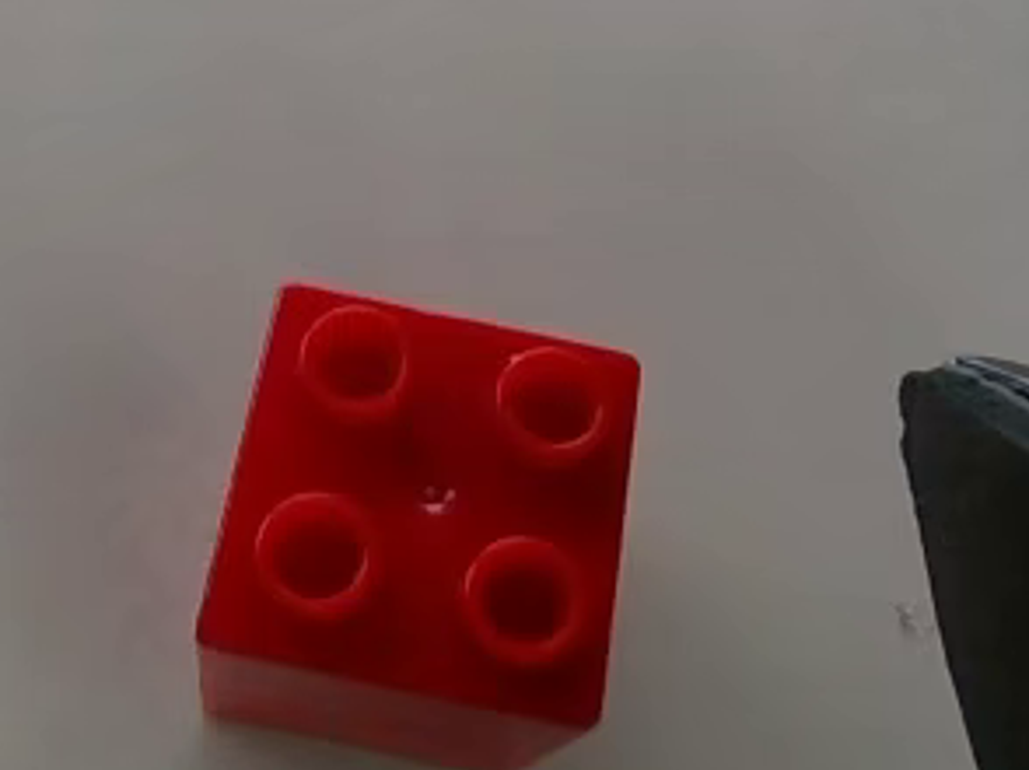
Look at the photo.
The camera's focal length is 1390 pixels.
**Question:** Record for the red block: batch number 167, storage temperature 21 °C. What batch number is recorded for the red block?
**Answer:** The red block's batch number is 167.

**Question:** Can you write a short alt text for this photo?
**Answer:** Red four-stud toy block on a grey surface

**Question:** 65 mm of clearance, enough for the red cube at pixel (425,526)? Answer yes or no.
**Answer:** yes

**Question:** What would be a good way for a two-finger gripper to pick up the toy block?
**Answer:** Grip two opposite flat sides.

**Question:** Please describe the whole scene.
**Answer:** A red plastic toy block with four round hollow studs on top sits on a plain greyish surface. A dark object, probably part of the gripper, comes in from the right edge. The rest of the surface is mostly bare.

